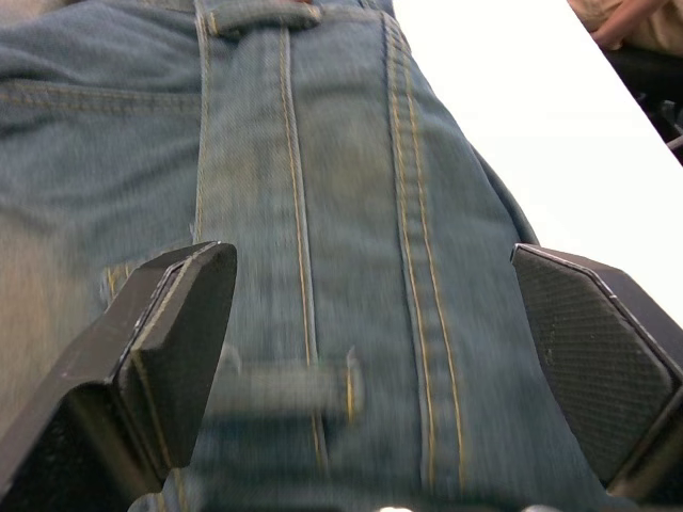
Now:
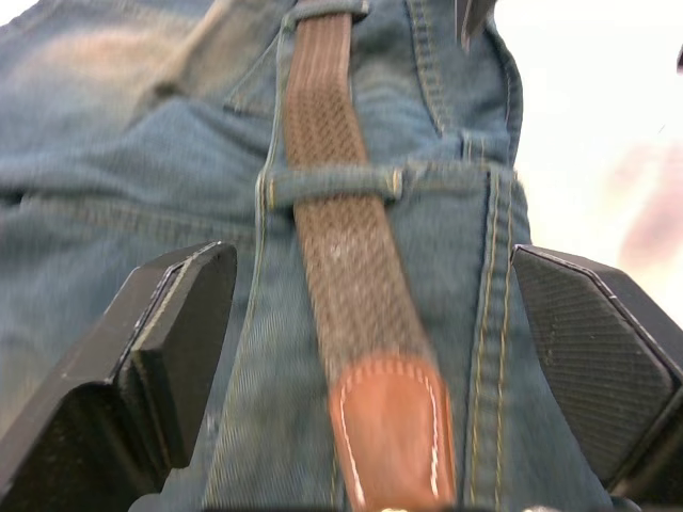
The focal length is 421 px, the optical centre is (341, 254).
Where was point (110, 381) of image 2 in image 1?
on the gripper
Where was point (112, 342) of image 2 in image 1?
on the gripper
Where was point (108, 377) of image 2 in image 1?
on the gripper
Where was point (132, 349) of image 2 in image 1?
on the gripper
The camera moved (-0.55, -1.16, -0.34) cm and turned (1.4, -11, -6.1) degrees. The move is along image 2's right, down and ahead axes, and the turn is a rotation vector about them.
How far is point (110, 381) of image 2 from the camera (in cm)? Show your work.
Same point in image 1: it moves with the camera, so can't triangulate
Depth by eye ≈ 5.5 cm
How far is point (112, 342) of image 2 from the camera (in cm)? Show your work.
Same point in image 1: it moves with the camera, so can't triangulate
Depth by eye ≈ 5.8 cm
